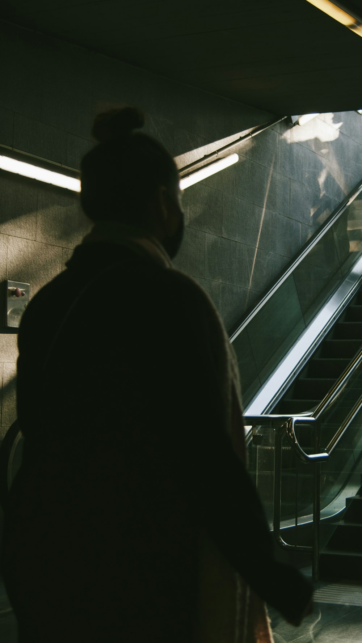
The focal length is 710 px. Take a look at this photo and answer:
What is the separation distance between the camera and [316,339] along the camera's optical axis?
8258 millimetres

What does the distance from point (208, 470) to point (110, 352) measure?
218mm

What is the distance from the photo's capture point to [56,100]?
17.8ft

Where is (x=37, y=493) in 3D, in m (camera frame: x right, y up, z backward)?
(-0.21, -0.25, -1.04)

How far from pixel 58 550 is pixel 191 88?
658 cm

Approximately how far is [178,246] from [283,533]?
4.32 m

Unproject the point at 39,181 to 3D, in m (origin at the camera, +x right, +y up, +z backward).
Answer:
(-1.04, 1.03, -5.21)

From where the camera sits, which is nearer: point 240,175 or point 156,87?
point 156,87

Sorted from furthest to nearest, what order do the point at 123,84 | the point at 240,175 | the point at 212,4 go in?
the point at 240,175, the point at 123,84, the point at 212,4

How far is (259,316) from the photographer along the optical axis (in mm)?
7672

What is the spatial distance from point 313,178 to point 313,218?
533 mm

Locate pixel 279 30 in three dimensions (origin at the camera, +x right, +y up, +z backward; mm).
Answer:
(749, 2218, -5414)

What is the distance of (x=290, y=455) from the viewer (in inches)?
209

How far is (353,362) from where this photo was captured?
19.3 ft

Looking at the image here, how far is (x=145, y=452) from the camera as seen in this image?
38.6 inches

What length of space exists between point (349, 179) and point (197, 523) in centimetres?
1050

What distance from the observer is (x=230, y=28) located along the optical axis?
5.36 metres

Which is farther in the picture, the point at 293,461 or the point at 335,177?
the point at 335,177

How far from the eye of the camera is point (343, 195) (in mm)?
10602

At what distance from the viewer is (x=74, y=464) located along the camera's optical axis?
1021 millimetres

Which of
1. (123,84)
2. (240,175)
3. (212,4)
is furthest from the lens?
(240,175)

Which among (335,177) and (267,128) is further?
(335,177)

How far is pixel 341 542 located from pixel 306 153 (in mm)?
5628
